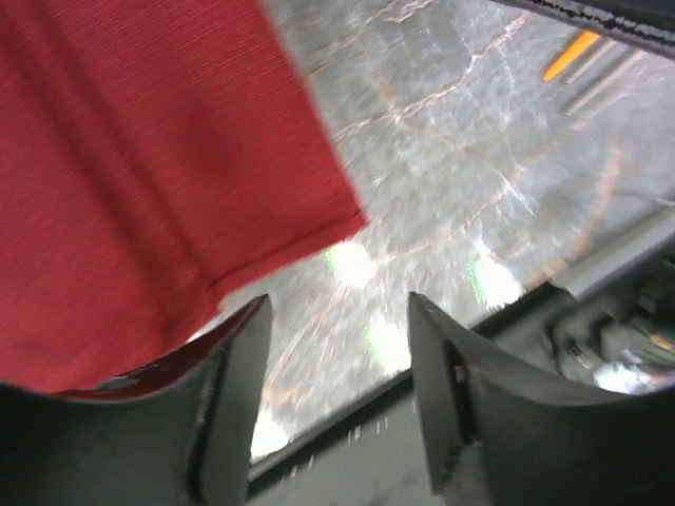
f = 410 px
- How far does the hand have to reach forward to get level with the cloth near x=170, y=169?
- Approximately 1.8 in
- Is the cloth left or right of the robot hand?
- Left
- teleop check: sideways distance from claw to the thin orange handle?
- 5.2 in to the right
- Tell me the distance between the camera and the thin orange handle.
- Approximately 8.6 in
